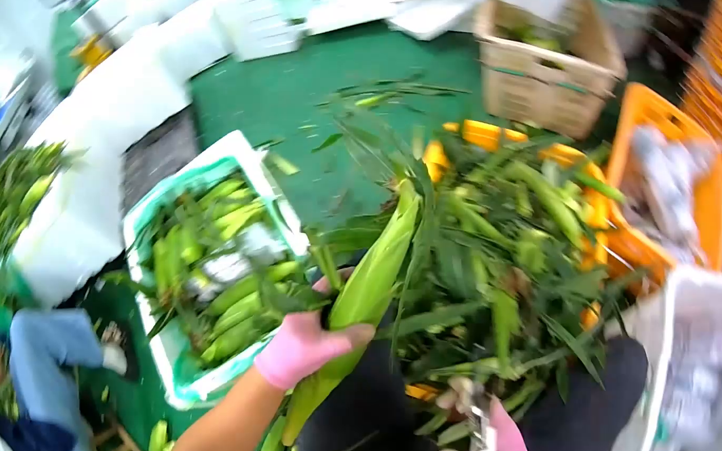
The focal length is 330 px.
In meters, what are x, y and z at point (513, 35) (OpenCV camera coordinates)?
(0.675, -0.812, 1.113)

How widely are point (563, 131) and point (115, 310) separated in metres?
1.91

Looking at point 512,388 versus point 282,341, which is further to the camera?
point 512,388

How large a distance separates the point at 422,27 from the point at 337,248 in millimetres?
1289

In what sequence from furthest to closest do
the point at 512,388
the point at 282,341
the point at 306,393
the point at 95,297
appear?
the point at 95,297 > the point at 512,388 > the point at 306,393 > the point at 282,341

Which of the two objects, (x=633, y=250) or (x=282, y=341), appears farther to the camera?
(x=633, y=250)

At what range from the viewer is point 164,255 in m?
0.78

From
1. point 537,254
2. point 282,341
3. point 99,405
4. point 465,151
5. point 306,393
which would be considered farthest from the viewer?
point 99,405

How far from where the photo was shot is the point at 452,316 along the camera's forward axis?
0.52m

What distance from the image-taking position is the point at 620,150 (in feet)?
2.07

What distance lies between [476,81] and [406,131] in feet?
1.51

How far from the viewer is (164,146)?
1190 mm

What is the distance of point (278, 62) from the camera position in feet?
5.08

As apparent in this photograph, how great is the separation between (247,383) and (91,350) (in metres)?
0.88

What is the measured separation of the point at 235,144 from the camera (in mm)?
821

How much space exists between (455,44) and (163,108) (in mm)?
1534

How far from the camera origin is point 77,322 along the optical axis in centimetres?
70.2

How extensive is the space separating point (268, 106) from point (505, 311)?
4.376 feet

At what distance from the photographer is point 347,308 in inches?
13.07

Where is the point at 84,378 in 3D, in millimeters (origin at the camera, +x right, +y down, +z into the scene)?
(-1153, 657, 877)

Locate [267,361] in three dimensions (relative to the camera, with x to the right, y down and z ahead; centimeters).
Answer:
(-9.7, 14.6, 31.4)

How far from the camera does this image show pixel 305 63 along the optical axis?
58.35 inches

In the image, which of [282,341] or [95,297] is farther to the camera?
[95,297]
